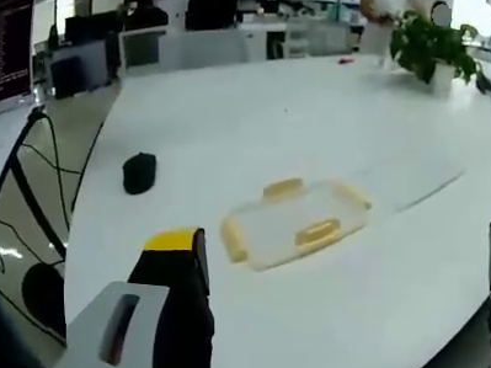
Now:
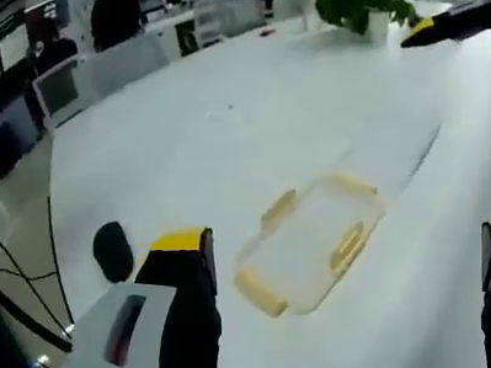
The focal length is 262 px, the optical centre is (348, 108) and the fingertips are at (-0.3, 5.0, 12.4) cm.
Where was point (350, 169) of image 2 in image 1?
[357, 183]
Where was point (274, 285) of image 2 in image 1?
[247, 240]
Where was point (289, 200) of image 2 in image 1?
[295, 185]
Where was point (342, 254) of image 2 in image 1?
[309, 236]
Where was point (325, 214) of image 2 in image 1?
[318, 207]
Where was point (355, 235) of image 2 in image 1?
[327, 226]
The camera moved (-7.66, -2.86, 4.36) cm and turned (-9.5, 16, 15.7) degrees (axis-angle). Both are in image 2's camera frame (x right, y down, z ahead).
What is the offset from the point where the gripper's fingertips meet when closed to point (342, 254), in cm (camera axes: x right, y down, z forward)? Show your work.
Match in image 1: (309, 236)
Lens distortion: large, but it mostly cancels out here
Corrected for the turn = (309, 236) rotated by (9.5, -16, -15.7) degrees = (267, 208)
Disparity in x = 267 - 342 = -75 px
Pixels from centre = 267 - 348 = -81 px
Depth = (focal length × move right - pixels from centre × move ahead) / disparity = (262 × (-7.66) - (-81) × 4.36) / (-75) = (-2006.92 - (-353.16)) / (-75) = -1653.76 / (-75) = 22.1 cm
Right of the camera ≈ -0.5 cm
Down from the camera ≈ 13.9 cm
Offset = (right, down, depth) - fingertips = (-0.5, 13.9, 22.1) - (-0.3, 5.0, 12.4) = (-0.2, 8.9, 9.7) cm
Between the fingers? no
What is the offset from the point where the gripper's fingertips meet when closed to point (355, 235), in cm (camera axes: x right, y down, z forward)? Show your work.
Match in image 1: (327, 226)
Lens distortion: large, but it mostly cancels out here
Corrected for the turn = (327, 226) rotated by (9.5, -16, -15.7) degrees = (282, 192)
Disparity in x = 282 - 355 = -73 px
Pixels from centre = 282 - 348 = -66 px
Depth = (focal length × move right - pixels from centre × move ahead) / disparity = (262 × (-7.66) - (-66) × 4.36) / (-73) = (-2006.92 - (-287.76)) / (-73) = -1719.16 / (-73) = 23.6 cm
Right of the camera ≈ 0.6 cm
Down from the camera ≈ 12.5 cm
Offset = (right, down, depth) - fingertips = (0.6, 12.5, 23.6) - (-0.3, 5.0, 12.4) = (0.9, 7.5, 11.2) cm
Between the fingers? no
